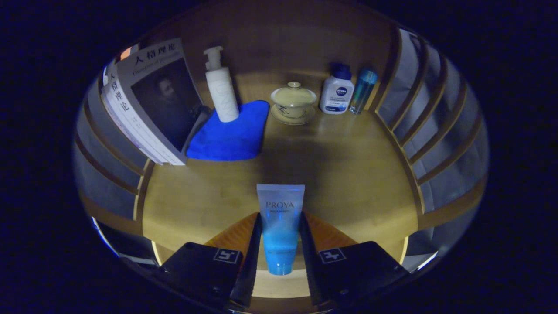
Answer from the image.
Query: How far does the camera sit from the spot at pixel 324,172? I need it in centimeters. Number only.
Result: 20.0
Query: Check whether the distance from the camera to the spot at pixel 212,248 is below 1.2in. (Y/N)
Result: N
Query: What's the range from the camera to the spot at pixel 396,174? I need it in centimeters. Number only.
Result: 18.9
